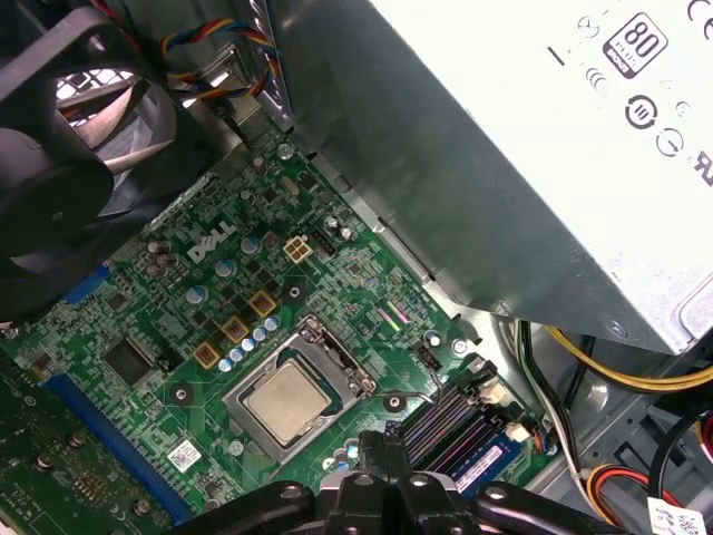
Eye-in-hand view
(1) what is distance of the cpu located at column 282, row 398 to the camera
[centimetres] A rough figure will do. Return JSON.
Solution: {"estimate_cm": 21}
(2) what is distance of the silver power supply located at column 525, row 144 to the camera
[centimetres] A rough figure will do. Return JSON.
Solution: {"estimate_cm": 8}
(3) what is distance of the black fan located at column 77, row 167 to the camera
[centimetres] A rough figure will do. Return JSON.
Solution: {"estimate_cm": 11}
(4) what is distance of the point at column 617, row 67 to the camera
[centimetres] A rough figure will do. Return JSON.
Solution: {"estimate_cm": 8}
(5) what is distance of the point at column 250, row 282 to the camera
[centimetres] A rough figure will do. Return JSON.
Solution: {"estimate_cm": 22}
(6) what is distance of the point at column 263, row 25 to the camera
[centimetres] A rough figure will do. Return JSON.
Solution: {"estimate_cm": 14}
